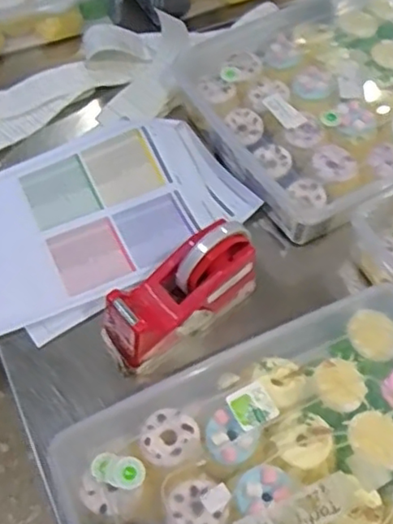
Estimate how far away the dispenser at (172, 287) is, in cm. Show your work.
Endpoints: (108, 345), (253, 243)
Physical size ≈ 17.4 cm
Size in pixels = √((253 - 108)² + (345 - 243)²) = 177 px
Focal length ≈ 610 px
Depth = focal length · physical size / size in pixels = 610 · 17.4 / 177 = 60.0 cm
